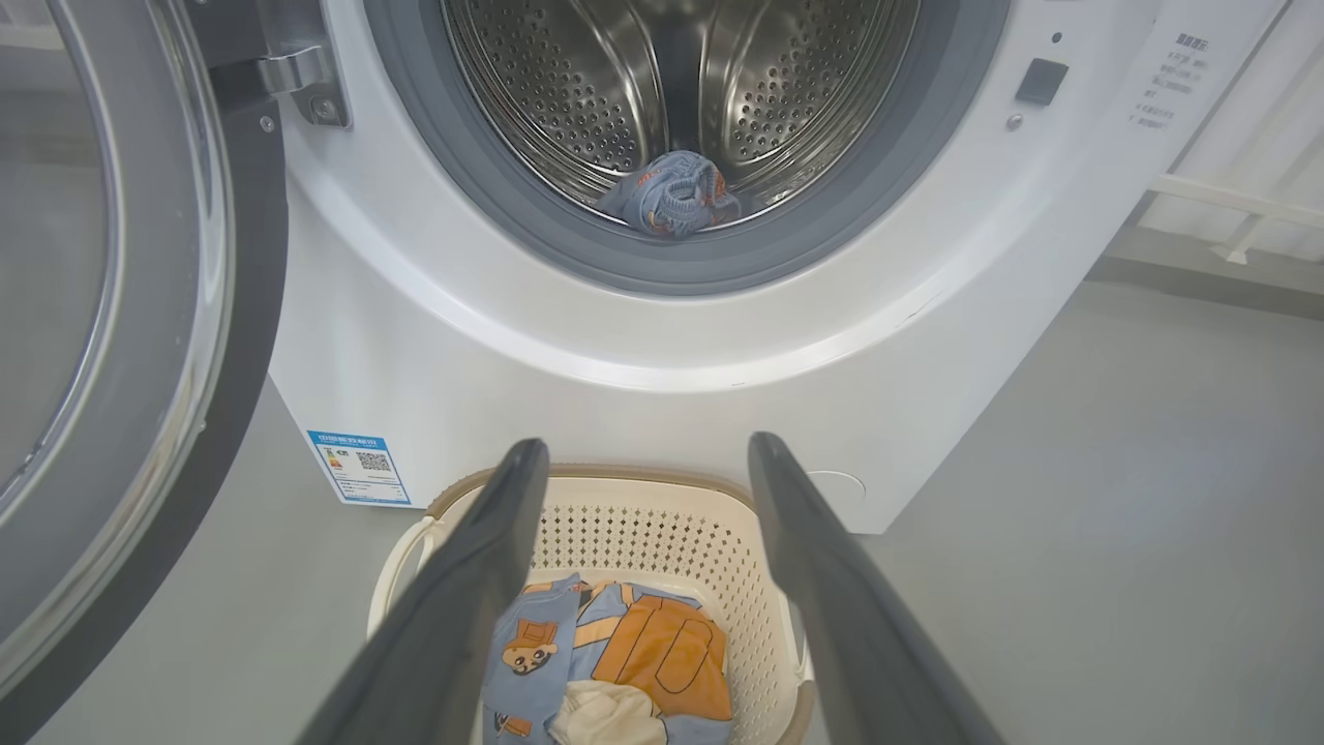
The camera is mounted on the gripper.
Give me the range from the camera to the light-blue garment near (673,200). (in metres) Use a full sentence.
Along the camera's viewing axis, the light-blue garment near (673,200) is 0.370m out.
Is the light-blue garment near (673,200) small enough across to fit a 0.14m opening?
Yes
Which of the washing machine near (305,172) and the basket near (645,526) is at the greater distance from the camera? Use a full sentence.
Out of the washing machine near (305,172) and the basket near (645,526), the one further from the camera is the basket.
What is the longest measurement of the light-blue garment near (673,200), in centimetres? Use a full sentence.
The longest side of the light-blue garment near (673,200) is approximately 8.8cm.
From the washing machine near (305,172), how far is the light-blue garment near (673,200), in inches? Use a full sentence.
From the washing machine near (305,172) to the light-blue garment near (673,200) it is 9.1in.
